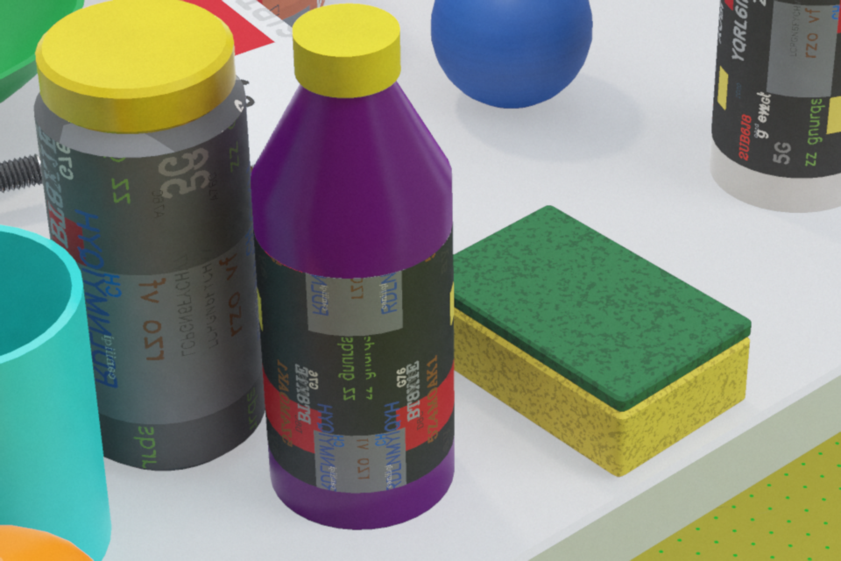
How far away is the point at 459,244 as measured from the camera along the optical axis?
841 mm

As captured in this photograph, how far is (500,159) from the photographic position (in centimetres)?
88.7

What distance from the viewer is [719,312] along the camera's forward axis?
29.53 inches

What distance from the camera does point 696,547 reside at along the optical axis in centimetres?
168.3

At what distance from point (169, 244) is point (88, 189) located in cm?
2.9

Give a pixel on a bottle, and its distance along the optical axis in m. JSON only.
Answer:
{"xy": [355, 283], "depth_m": 0.663}

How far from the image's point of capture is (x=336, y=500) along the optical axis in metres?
0.711

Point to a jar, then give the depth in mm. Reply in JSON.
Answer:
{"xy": [156, 223], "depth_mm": 680}

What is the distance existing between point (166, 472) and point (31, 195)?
0.173 m

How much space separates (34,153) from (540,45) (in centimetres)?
19.2

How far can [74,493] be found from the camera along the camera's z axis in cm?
68.1

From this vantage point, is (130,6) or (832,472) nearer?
(130,6)

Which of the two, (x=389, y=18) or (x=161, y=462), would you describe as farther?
(x=161, y=462)

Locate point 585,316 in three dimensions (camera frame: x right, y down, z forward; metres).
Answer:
(0.053, 0.012, 0.749)

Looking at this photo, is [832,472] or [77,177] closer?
[77,177]

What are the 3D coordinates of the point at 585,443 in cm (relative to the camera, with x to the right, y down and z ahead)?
(5.2, 5.1, 73.8)

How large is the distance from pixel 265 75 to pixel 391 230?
0.502 feet

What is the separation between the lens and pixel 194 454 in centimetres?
73.2

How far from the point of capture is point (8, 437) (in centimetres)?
65.2
